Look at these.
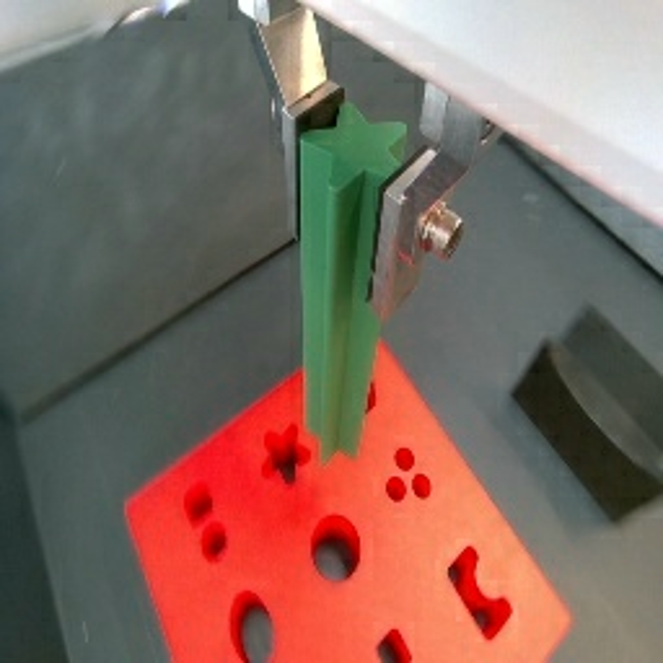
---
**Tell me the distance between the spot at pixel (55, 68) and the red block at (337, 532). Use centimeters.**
It comes to 38.7 cm.

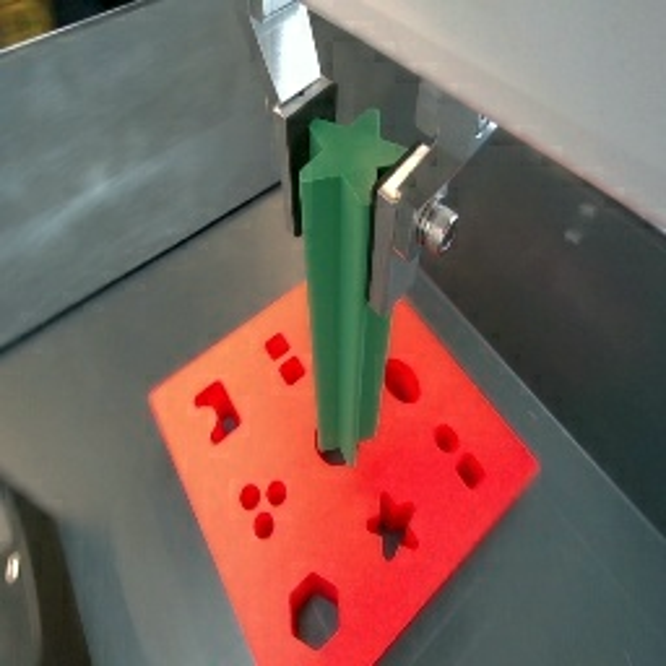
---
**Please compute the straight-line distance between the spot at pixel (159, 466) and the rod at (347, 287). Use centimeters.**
The distance is about 29.6 cm.

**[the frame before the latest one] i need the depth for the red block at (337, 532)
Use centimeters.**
32.2 cm from the camera.

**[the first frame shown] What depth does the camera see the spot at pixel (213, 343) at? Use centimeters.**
Close to 42.3 cm.

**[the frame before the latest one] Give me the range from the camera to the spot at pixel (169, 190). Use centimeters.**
It's roughly 40.9 cm from the lens.

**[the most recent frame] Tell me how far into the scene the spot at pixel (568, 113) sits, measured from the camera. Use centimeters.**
6.6 cm from the camera.

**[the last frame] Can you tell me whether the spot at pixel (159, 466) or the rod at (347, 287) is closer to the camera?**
The rod at (347, 287) is closest.

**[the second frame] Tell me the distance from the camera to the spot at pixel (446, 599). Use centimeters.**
31.8 cm, roughly.

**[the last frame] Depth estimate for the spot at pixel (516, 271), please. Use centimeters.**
The spot at pixel (516, 271) sits about 38.6 cm away.

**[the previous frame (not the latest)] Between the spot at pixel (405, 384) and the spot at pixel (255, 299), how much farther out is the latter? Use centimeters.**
9.9 cm farther.

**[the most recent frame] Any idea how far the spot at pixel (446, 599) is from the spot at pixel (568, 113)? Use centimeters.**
It comes to 31.8 cm.

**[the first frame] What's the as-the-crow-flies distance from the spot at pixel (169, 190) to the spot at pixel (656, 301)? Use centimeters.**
~54.6 cm

